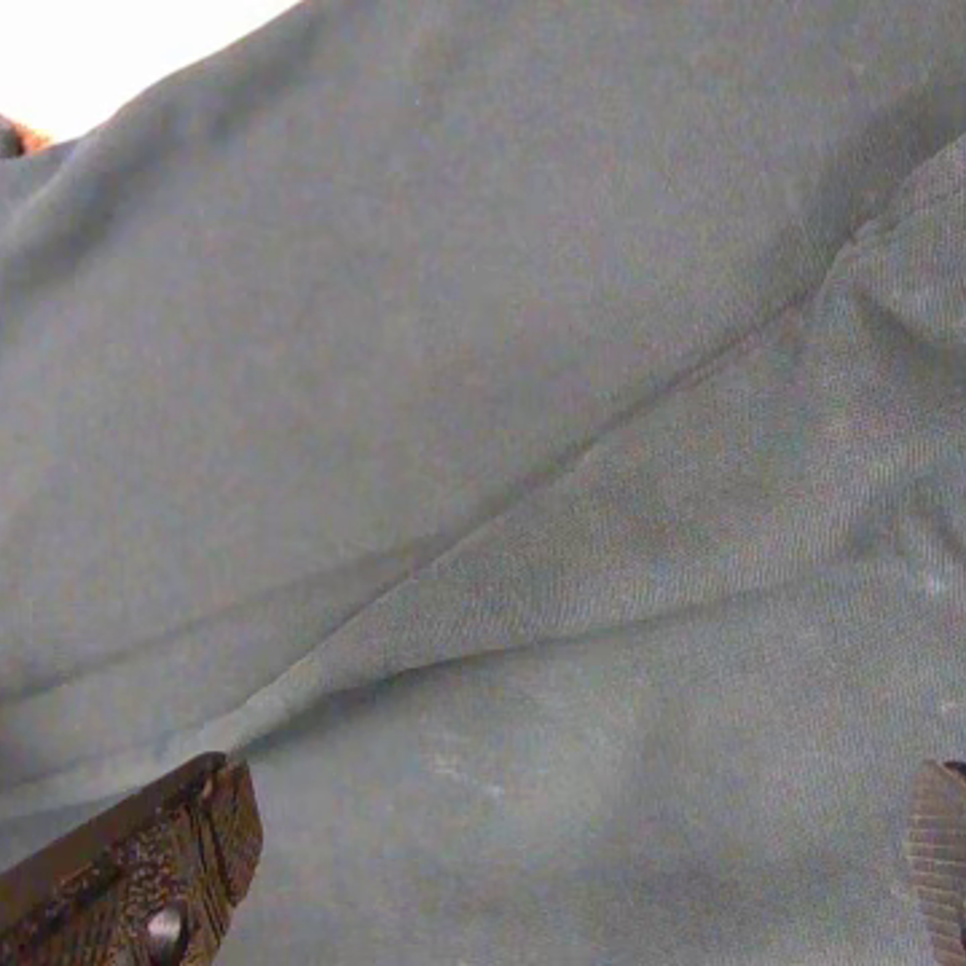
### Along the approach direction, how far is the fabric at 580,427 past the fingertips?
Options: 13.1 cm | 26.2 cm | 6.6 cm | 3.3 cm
13.1 cm

